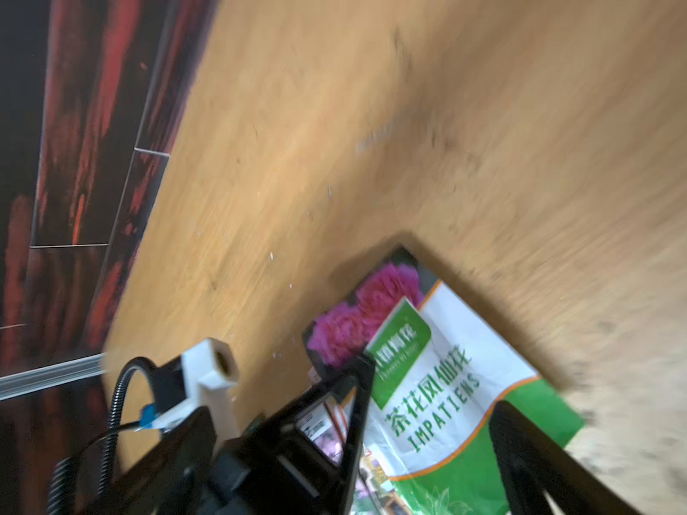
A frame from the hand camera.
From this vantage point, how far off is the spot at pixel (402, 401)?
6.8 inches.
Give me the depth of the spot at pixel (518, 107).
7.4 inches.
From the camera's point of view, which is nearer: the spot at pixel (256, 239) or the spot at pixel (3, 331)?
The spot at pixel (256, 239).
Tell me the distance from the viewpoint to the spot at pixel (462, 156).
8.3 inches.
